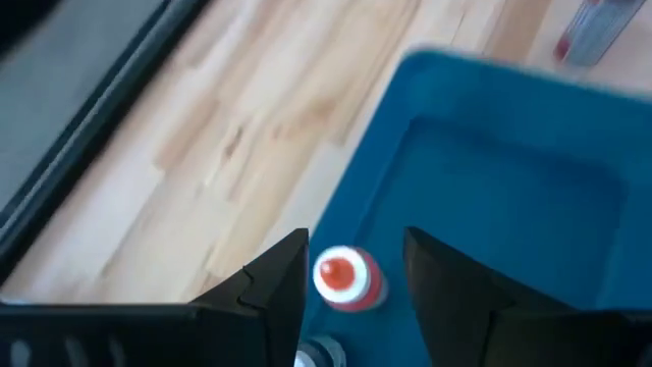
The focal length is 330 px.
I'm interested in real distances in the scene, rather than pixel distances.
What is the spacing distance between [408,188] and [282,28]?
0.234 m

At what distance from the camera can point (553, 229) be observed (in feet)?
0.770

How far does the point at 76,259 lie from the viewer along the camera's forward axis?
318 millimetres

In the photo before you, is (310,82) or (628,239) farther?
(310,82)

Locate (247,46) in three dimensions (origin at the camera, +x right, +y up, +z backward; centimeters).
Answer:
(-9.2, 15.8, -37.0)

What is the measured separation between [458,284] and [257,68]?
338 mm

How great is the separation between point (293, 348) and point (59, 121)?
1.412ft

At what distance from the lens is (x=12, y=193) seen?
0.343 meters

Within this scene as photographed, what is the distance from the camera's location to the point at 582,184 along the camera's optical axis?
9.48 inches

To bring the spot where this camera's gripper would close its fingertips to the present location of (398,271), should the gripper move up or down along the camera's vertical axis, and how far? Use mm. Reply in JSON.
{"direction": "down", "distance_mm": 45}

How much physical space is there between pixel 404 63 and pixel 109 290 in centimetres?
31.9

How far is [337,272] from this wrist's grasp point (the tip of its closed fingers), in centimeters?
4.8

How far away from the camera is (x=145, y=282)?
0.962ft

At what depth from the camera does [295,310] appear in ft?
0.277

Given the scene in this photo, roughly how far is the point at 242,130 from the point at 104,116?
167 millimetres

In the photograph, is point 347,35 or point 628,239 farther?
point 347,35

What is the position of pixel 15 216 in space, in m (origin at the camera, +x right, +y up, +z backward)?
(-0.319, -0.030, -0.333)

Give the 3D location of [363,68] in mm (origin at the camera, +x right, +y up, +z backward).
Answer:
(34, 116, -323)

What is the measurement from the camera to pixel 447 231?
25.1 cm

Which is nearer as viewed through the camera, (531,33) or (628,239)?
(628,239)

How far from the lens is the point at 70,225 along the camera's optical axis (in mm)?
335

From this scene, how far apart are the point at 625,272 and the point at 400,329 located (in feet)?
0.480

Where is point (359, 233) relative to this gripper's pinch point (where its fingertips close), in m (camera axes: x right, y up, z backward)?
(0.014, -0.019, -0.154)

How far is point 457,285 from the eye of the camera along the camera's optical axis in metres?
0.069

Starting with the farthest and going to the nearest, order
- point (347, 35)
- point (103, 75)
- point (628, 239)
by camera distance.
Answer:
point (103, 75), point (347, 35), point (628, 239)

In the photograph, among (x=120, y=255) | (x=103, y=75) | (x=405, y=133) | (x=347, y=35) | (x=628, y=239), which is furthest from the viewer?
(x=103, y=75)

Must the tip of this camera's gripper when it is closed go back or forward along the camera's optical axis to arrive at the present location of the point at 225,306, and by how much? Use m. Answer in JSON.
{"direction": "back", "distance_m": 0.051}
